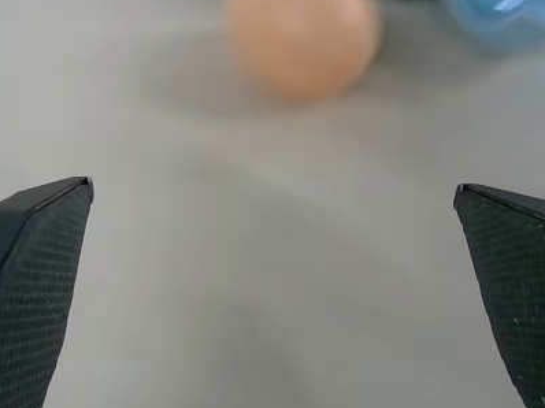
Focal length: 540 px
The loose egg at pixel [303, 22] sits 143 mm from the camera.
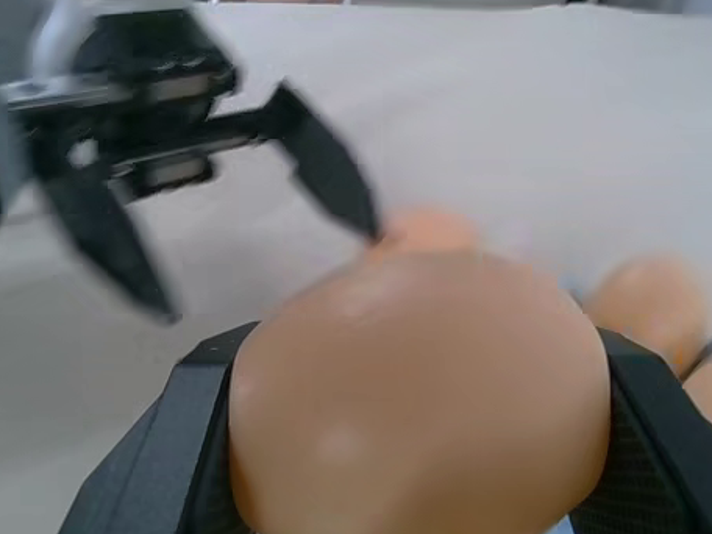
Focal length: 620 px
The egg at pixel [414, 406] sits 64 mm from the camera.
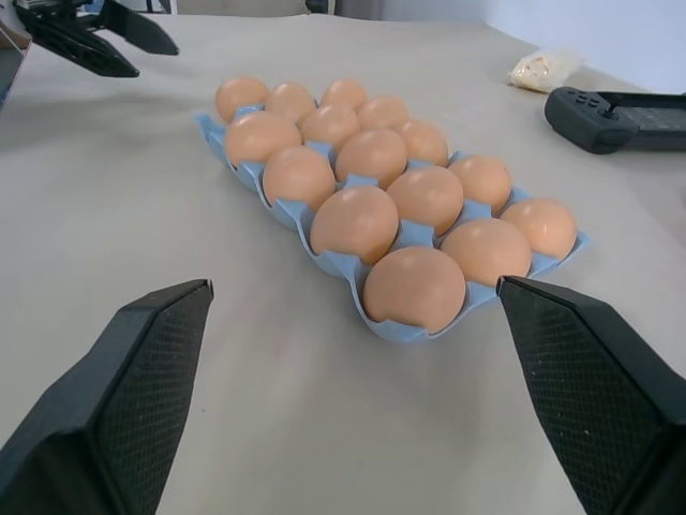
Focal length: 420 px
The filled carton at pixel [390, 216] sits 208 mm from the camera.
